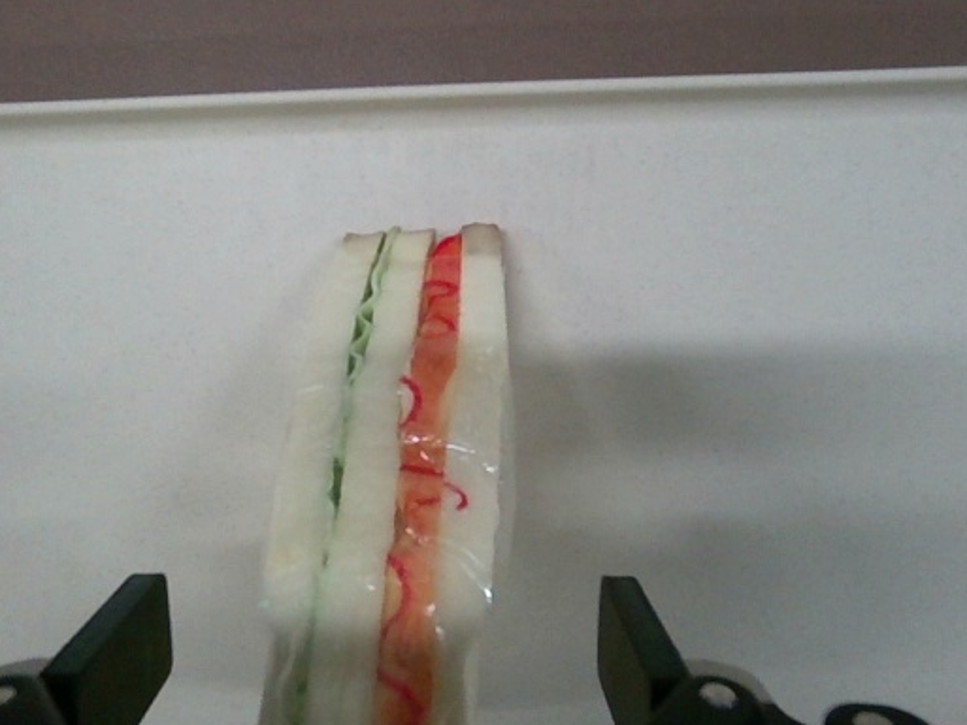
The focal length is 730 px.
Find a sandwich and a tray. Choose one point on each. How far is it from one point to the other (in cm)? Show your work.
Sandwich: at (393, 513), depth ≈ 14.2 cm
Tray: at (779, 268), depth ≈ 21.2 cm
Gap in the image plane ≈ 12.1 cm
Depth gap = 21.2 - 14.2 = 7.0 cm
Straight-line distance = sqrt(gap in the image plane^2 + depth gap^2) = sqrt(12.1^2 + 7.0^2) = 14.0 cm
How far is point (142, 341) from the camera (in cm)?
22.6
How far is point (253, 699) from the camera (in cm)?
23.9
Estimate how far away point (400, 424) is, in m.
0.156
